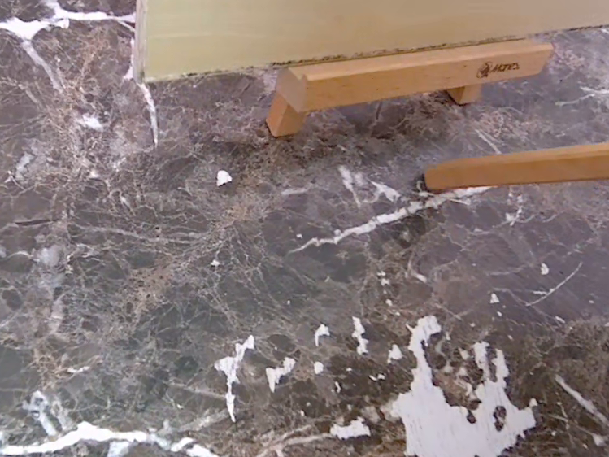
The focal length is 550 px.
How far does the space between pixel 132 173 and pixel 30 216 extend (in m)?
0.06

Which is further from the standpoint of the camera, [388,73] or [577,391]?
[577,391]

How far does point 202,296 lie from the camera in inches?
11.41

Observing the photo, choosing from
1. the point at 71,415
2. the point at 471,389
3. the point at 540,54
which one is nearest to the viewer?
the point at 71,415

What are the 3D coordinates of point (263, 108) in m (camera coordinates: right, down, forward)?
(-0.030, -0.071, 0.357)

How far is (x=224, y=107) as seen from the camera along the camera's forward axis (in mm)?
345

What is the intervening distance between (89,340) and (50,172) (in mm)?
89

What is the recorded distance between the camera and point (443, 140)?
0.42 metres

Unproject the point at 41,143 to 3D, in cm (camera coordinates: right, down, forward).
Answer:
(-14.5, -4.4, 28.0)

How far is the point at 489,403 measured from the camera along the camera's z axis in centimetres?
34.8

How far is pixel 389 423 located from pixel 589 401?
0.487 feet

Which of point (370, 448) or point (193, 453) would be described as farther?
point (370, 448)

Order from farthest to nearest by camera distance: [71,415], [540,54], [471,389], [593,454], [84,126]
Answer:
[540,54] → [593,454] → [471,389] → [84,126] → [71,415]

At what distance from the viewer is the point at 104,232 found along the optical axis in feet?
0.91

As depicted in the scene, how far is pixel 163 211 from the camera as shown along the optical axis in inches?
11.74

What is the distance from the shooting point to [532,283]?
403mm

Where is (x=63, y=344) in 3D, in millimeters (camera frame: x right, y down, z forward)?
(-118, 53, 246)

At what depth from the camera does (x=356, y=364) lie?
31.7 centimetres

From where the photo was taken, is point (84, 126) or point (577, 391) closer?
point (84, 126)

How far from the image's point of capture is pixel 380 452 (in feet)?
1.00

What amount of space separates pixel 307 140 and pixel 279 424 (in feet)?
0.56

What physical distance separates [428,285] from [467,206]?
0.07 meters

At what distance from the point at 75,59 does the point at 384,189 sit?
8.24 inches
